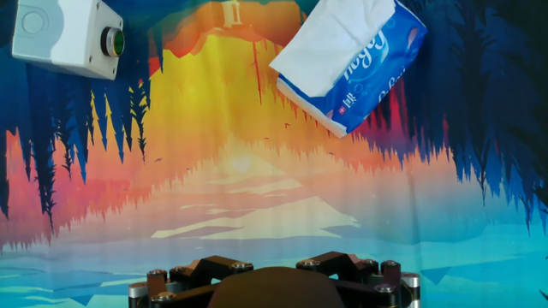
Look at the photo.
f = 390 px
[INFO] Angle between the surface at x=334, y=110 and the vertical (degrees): 65
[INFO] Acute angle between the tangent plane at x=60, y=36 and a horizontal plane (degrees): 1
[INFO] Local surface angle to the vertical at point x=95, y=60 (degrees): 3
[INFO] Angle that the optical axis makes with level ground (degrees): 89
